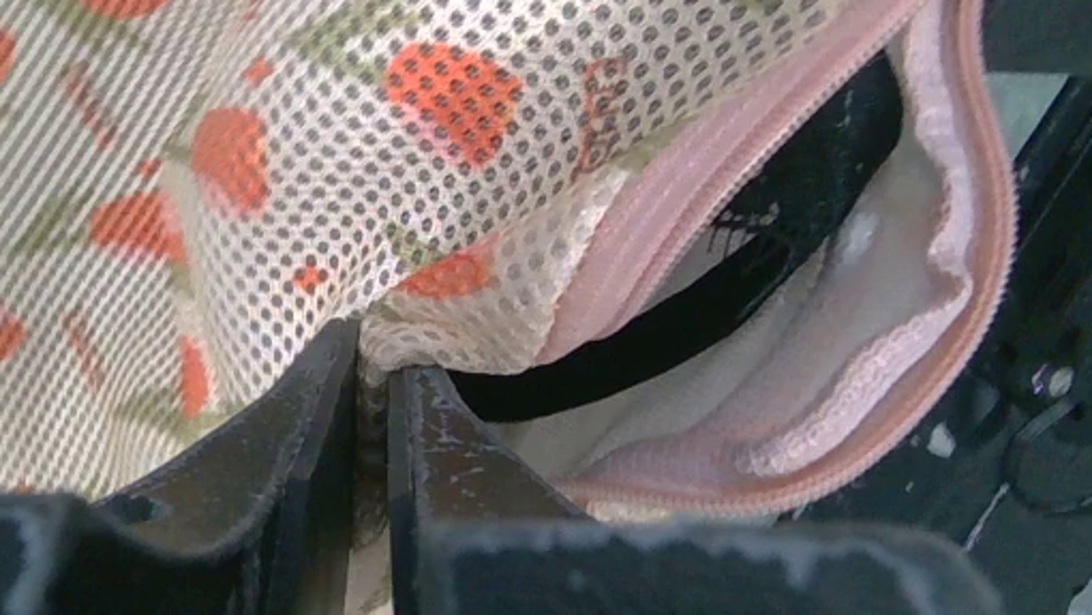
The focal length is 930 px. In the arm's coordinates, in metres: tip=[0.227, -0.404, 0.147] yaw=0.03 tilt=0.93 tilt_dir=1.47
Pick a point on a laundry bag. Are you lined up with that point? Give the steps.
Laundry bag: at (260, 121)
Where the gripper would land, going straight down: (320, 303)
Gap right in the picture ≈ -0.020 m
Gap up in the picture ≈ 0.036 m
Picture right, in the arm's axes = (cos(yaw), sin(yaw)) = (cos(0.03), sin(0.03)) = (1.000, 0.030)
Picture up, in the arm's axes = (-sin(yaw), cos(yaw)) = (-0.030, 1.000)
Move = gap right · picture right + gap up · picture up = -0.020 · (1.000, 0.030) + 0.036 · (-0.030, 1.000) = (-0.021, 0.035) m
New position = tip + move = (0.227, -0.404) + (-0.021, 0.035) = (0.206, -0.369) m
Distance to move = √((-0.021)² + 0.035²) = 0.041 m
Lined up (within 0.02 m)? 0.041 ≥ 0.02, so no
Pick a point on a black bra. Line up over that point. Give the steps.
Black bra: at (741, 279)
Where the gripper would land, going straight down: (320, 303)
Gap right in the picture ≈ 0.043 m
Gap up in the picture ≈ 0.012 m
Picture right, in the arm's axes = (cos(yaw), sin(yaw)) = (cos(0.03), sin(0.03)) = (1.000, 0.030)
Picture up, in the arm's axes = (-sin(yaw), cos(yaw)) = (-0.030, 1.000)
Move = gap right · picture right + gap up · picture up = 0.043 · (1.000, 0.030) + 0.012 · (-0.030, 1.000) = (0.043, 0.013) m
New position = tip + move = (0.227, -0.404) + (0.043, 0.013) = (0.270, -0.391) m
Distance to move = √(0.043² + 0.013²) = 0.045 m
Lined up before moving (within 0.02 m)? 0.045 ≥ 0.02, so no
